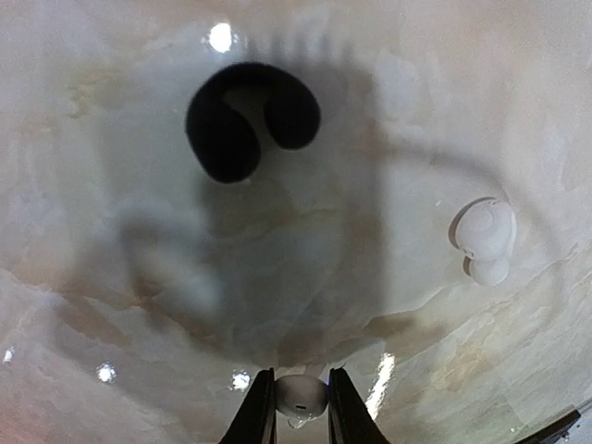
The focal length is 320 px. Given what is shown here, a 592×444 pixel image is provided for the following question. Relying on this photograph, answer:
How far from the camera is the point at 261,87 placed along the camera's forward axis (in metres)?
0.061

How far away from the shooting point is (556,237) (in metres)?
0.094

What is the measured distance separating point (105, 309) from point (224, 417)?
0.067 meters

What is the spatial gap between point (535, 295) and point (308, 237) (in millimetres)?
105

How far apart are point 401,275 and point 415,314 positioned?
0.76 inches

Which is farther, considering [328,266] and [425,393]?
[425,393]

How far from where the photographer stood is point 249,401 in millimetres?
72

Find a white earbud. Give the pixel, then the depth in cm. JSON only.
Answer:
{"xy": [301, 396], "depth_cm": 8.5}

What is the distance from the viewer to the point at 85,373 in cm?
9.4

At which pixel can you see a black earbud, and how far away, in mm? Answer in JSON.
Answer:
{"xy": [250, 116], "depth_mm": 65}

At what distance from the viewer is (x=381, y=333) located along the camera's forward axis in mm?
99

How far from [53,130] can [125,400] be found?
0.345 ft

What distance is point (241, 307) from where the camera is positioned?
88 millimetres

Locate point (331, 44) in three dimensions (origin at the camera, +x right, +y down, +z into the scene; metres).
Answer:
(0.008, -0.039, 0.063)

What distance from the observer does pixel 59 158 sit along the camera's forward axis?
0.210 feet

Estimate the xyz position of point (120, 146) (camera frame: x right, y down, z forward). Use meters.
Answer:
(-0.042, -0.018, 0.066)

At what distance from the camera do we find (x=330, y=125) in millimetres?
70

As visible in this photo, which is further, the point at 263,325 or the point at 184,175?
the point at 263,325

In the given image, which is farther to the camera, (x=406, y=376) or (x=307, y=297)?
(x=406, y=376)
